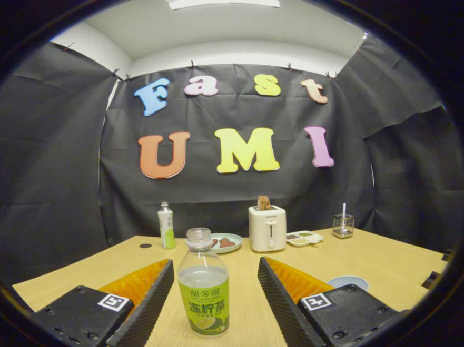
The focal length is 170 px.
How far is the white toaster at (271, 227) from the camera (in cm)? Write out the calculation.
Actual size ≈ 13.3 cm
Edge pixels: (248, 229), (286, 227)
Apparent size = sqrt((286 - 248)^2 + (229 - 227)^2) = 38 px
Depth = focal length * actual size / apparent size = 170 * 13.3 / 38 = 59.5 cm
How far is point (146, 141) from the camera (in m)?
0.893
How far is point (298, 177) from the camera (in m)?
0.849
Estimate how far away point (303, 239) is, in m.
0.600
